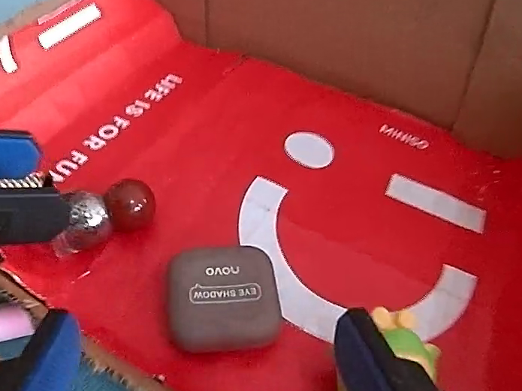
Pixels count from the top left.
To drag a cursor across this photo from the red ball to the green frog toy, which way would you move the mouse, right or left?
right
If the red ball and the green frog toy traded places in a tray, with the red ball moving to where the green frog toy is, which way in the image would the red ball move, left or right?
right
